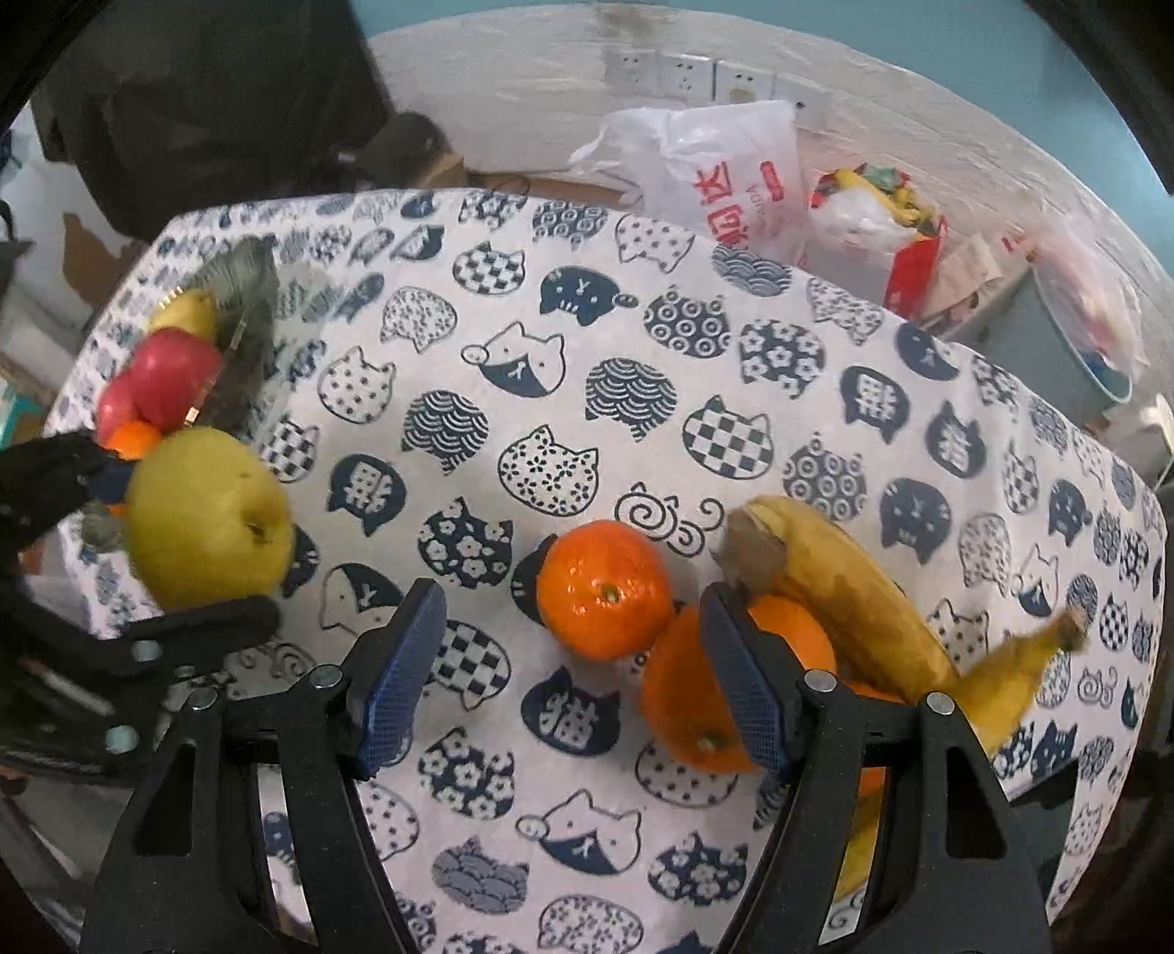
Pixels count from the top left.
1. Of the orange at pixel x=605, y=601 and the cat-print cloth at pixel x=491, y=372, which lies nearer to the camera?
The orange is the nearer one.
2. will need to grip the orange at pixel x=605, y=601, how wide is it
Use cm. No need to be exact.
About 4 centimeters, judging by the image.
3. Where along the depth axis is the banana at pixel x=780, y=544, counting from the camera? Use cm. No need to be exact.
Close to 11 centimeters.
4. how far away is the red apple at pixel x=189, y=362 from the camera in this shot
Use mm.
About 201 millimeters from the camera.
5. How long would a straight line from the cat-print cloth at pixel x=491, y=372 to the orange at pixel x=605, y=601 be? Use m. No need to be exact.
Best guess: 0.12 meters.
